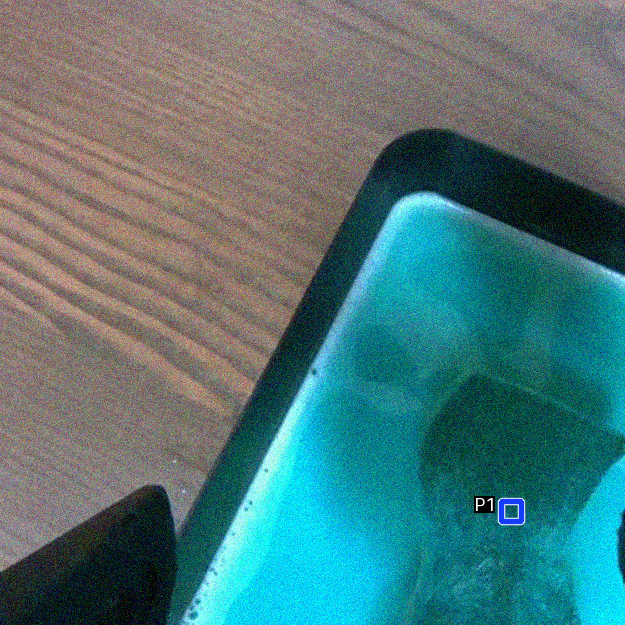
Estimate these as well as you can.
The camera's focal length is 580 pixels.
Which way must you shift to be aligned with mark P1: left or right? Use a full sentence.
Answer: Mark P1 is positioned to the gripper's right.
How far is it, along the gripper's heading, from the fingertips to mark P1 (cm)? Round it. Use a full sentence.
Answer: Depth-wise, along the approach, mark P1 lies in front of the fingers by 7 cm.
